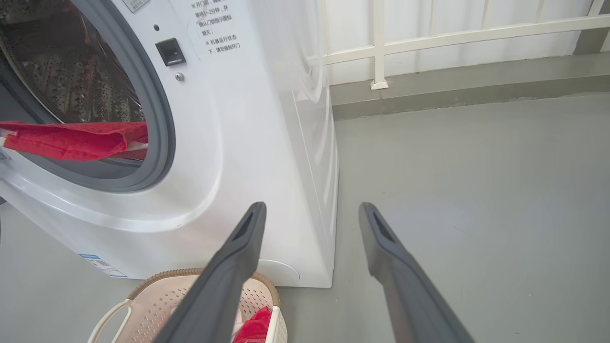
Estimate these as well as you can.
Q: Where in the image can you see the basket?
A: 152,297
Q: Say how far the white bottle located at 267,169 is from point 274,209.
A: I can't find the white bottle in this picture.
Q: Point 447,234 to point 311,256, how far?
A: 12.9 inches.
